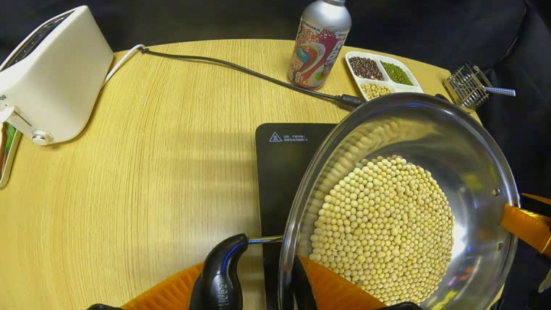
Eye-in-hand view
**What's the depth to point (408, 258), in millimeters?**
179 mm

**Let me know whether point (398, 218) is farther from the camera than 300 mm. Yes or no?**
No

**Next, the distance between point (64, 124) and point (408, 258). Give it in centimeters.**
44.0 cm

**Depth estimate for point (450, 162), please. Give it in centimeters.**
20.6 cm

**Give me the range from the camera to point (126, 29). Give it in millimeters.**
302 mm

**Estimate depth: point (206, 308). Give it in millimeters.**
93 mm

